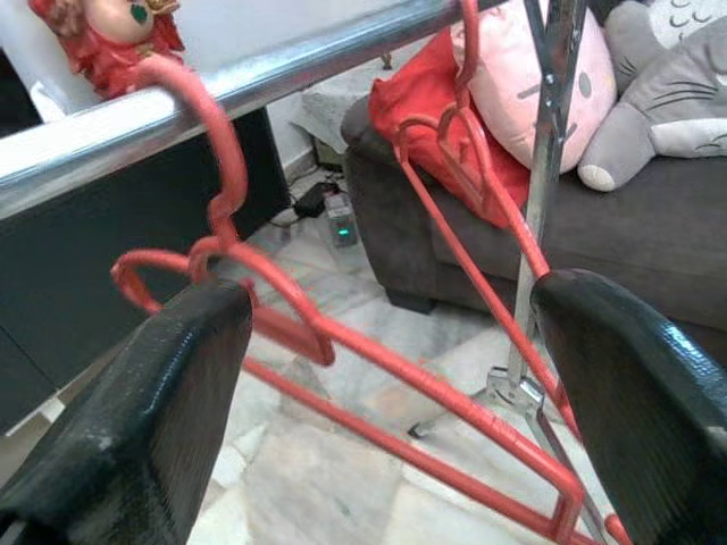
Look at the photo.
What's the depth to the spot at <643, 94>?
77.8 cm, roughly.

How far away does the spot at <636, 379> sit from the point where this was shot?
The camera is 6.8 cm from the spot at <636, 379>.

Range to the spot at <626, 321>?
Depth: 7.4 cm.

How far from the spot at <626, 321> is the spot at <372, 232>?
104.4 cm

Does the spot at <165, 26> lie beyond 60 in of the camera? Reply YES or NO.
NO.

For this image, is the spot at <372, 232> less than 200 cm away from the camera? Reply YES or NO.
YES.

